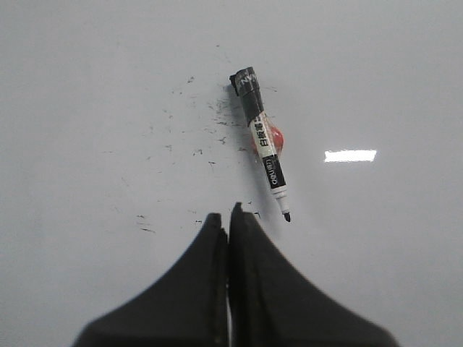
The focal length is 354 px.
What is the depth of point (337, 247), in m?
0.32
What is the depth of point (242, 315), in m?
0.09
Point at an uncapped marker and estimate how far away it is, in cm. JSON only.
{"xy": [264, 145], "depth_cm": 30.8}
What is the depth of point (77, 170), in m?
0.33
